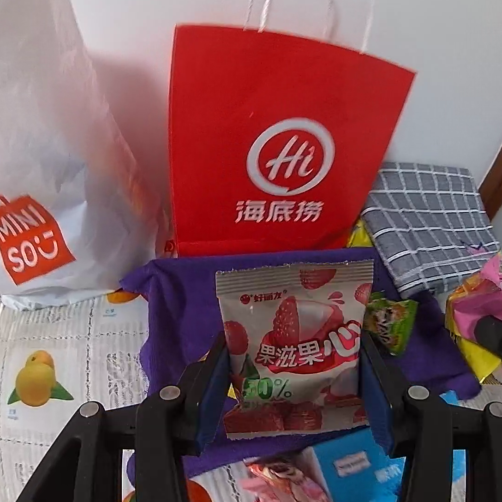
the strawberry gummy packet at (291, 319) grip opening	0.050 m.
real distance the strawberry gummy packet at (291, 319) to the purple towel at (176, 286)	0.222 m.
